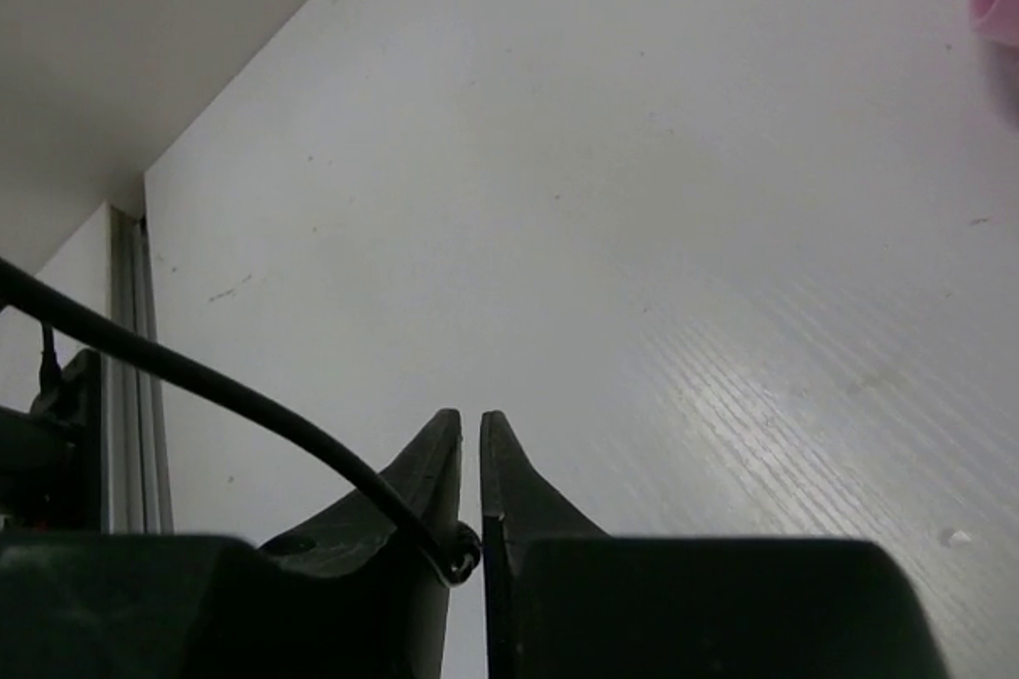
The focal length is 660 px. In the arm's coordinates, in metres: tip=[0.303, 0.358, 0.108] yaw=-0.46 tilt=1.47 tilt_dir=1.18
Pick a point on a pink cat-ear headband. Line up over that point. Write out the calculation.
Pink cat-ear headband: at (991, 17)
Spot straight below the gripper: (624, 528)
Offset right in the image ≈ 0.136 m
Offset up in the image ≈ 0.105 m
Image right, in the arm's axes = (cos(yaw), sin(yaw)) = (cos(-0.46), sin(-0.46)) = (0.896, -0.444)
Image up, in the arm's axes = (-sin(yaw), cos(yaw)) = (0.444, 0.896)
Move = offset right * image right + offset up * image up = 0.136 * (0.896, -0.444) + 0.105 * (0.444, 0.896) = (0.168, 0.034) m
New position = tip + move = (0.303, 0.358) + (0.168, 0.034) = (0.471, 0.392) m
Distance to move = sqrt(0.168^2 + 0.034^2) = 0.171 m
Already lined up (within 0.02 m)? 0.171 >= 0.02, so no
